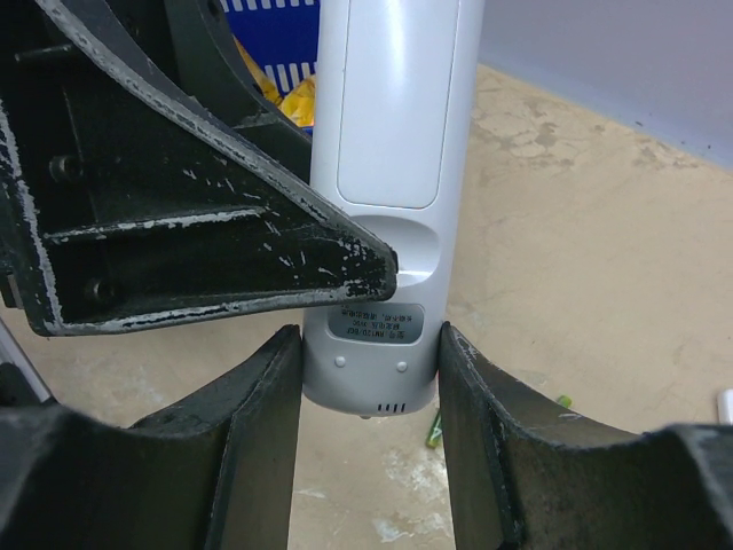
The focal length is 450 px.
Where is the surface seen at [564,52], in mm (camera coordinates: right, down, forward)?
(258, -315, 611)

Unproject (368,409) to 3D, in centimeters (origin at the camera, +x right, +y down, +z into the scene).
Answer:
(-0.2, 3.9, 13.7)

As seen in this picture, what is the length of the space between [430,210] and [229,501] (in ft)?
0.28

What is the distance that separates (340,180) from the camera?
12.2 centimetres

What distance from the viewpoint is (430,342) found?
0.443 ft

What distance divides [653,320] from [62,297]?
0.49m

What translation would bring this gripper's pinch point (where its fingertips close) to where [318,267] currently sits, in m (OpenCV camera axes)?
(-0.012, -0.021, -0.042)

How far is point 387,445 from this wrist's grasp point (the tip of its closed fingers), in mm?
285

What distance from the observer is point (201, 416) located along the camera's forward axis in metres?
0.07

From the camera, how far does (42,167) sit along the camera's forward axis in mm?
100

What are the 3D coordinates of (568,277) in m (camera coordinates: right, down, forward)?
(0.205, -0.004, 0.477)

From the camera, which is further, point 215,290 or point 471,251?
point 471,251

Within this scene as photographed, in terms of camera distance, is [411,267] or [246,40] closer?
[411,267]

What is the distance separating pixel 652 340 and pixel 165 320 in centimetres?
45.8

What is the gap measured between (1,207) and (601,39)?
0.67m

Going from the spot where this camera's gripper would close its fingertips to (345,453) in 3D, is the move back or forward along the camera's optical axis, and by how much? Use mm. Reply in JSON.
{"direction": "forward", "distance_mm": 253}

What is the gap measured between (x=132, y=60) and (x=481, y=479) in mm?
114

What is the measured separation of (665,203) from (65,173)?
23.01 inches

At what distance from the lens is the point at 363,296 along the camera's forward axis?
10.9cm

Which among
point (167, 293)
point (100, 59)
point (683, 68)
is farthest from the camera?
point (683, 68)

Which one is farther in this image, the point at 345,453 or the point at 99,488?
the point at 345,453

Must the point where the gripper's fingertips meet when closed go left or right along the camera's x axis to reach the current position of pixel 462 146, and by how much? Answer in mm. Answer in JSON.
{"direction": "right", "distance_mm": 25}

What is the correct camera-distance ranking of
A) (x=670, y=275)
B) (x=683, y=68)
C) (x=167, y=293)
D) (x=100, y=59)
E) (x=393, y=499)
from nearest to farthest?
(x=100, y=59)
(x=167, y=293)
(x=393, y=499)
(x=670, y=275)
(x=683, y=68)

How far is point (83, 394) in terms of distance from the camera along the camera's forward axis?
17.77 inches

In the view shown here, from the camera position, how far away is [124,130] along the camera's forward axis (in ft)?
0.34

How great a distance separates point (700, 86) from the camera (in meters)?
0.53

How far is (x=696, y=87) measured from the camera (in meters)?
0.53
